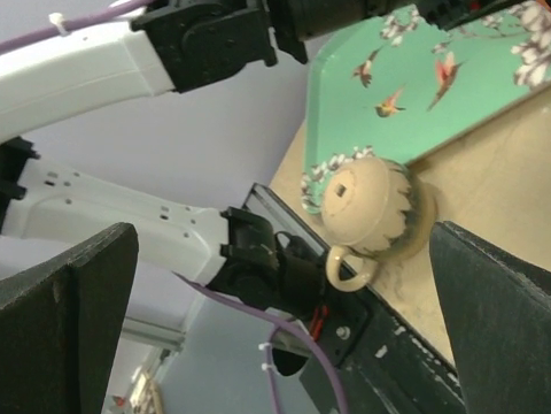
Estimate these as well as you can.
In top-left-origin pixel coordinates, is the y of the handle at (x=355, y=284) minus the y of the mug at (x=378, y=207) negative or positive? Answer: Positive
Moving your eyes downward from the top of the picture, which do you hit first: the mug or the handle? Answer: The mug
